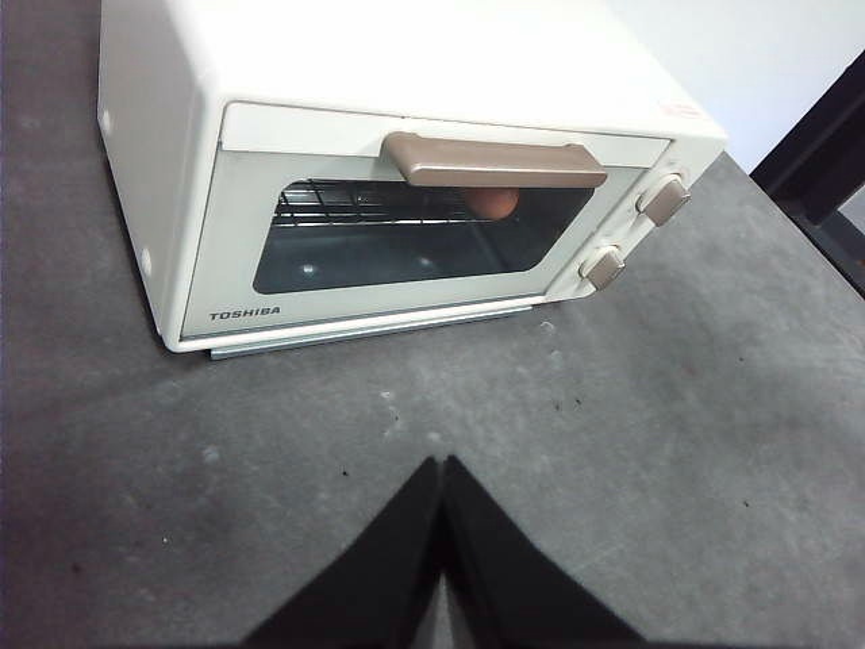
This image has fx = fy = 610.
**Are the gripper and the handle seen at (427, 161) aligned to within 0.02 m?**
no

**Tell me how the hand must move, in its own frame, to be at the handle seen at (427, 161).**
left 0.008 m, then up 0.043 m, then forward 0.184 m

